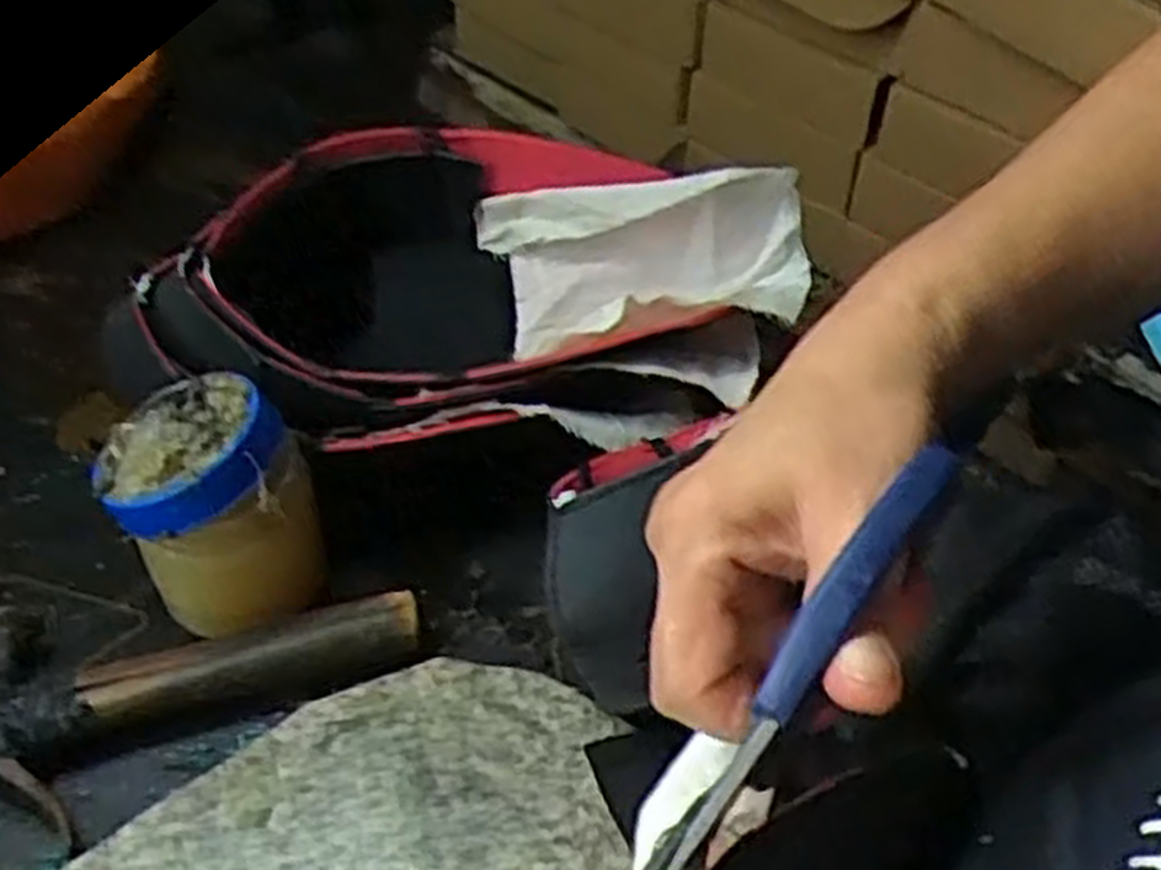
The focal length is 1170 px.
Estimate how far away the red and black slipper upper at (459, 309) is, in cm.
57.4
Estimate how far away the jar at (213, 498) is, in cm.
50.2
